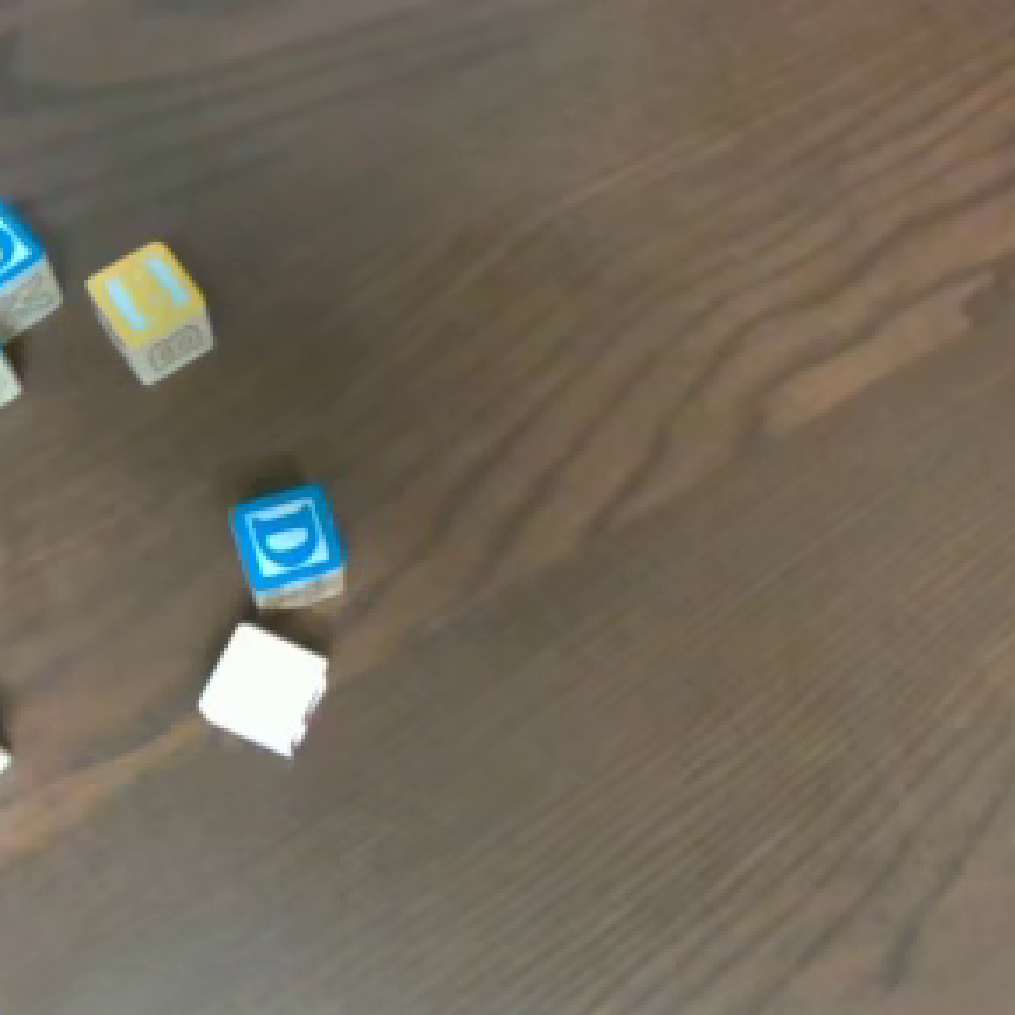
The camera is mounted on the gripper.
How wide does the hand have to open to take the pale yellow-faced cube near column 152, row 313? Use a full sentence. Edge to edge, the pale yellow-faced cube near column 152, row 313 spans 34 mm.
